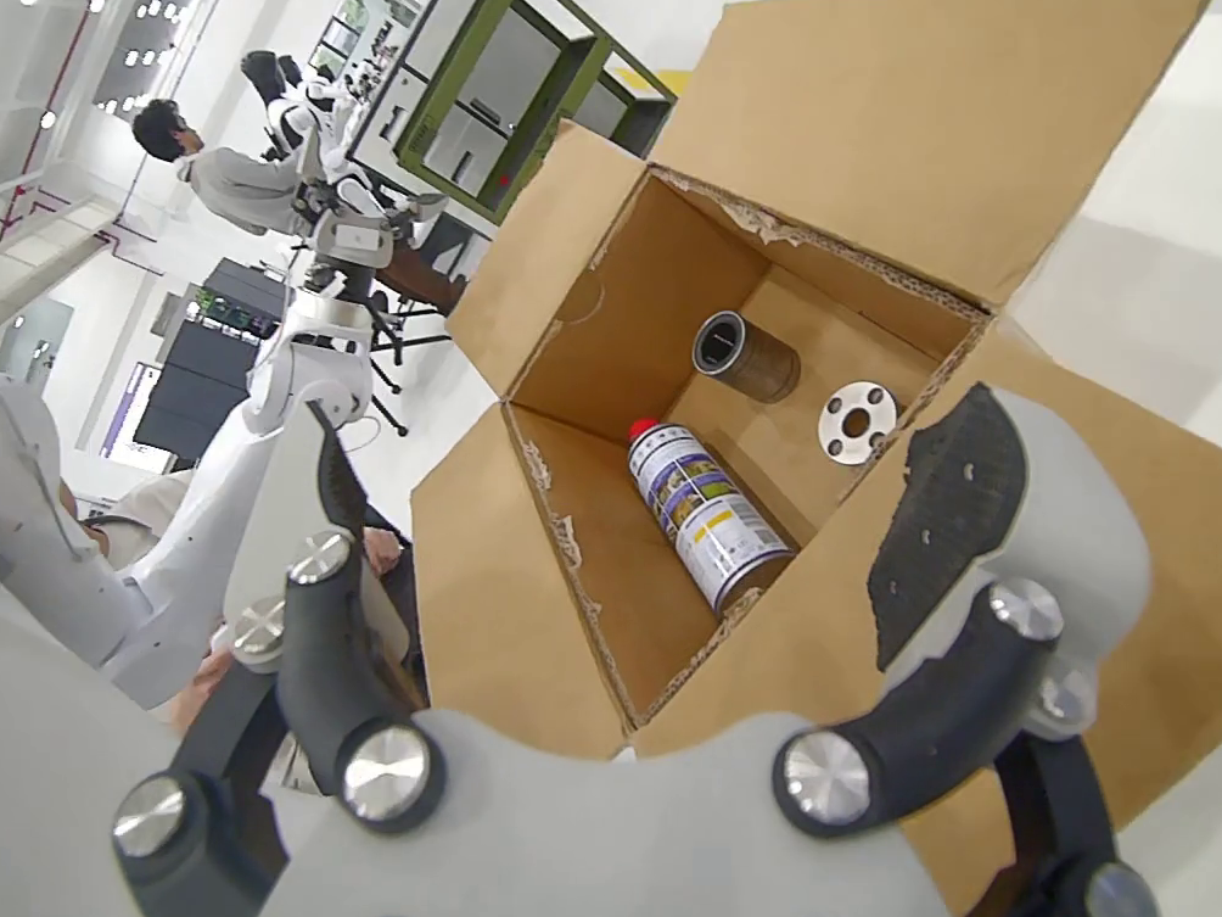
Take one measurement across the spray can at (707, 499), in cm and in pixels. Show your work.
Physical span ≈ 6.1 cm
Edges: (662, 529), (733, 482)
Apparent span = √((733 − 662)² + (529 − 482)²) = 85 px
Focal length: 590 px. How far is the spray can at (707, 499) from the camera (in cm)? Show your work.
Distance = focal length × physical span / apparent span = 590 × 6.1 / 85 = 42.3 cm
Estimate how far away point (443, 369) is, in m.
3.042
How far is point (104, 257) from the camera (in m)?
5.319
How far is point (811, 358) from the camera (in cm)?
45.2
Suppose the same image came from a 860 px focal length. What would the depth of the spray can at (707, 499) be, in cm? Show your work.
Distance = focal length × physical span / apparent span = 860 × 6.1 / 85 = 61.7 cm
